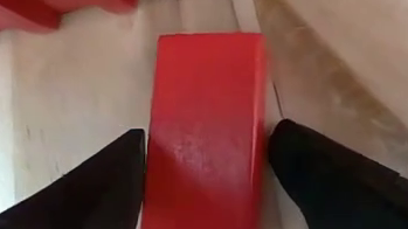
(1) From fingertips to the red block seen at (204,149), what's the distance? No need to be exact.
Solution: about 1 cm
